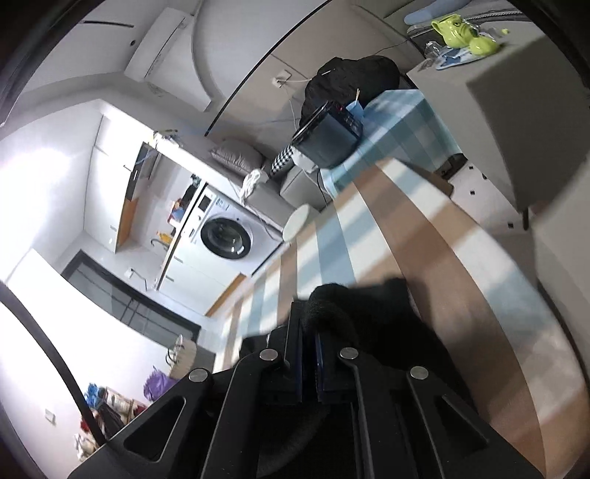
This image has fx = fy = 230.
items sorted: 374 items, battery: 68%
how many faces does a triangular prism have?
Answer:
five faces
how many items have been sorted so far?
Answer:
374 items
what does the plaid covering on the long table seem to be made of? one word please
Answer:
fabric
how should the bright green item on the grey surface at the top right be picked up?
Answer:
grip it gently and lift slowly
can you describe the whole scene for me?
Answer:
it's a tilted, wide-angle view of a bright home with white walls and a kitchen area with a front-loading washing machine. a long table with a brown, white and blue checked covering runs through the middle, with a dark item lying on it near the gripper. there's also a smaller table with a blue and white checked cloth, plus some cushions and bags around the room.
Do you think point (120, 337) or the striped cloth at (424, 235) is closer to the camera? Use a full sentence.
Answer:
Of the striped cloth at (424, 235) and point (120, 337), the one nearer the lens is the striped cloth at (424, 235).
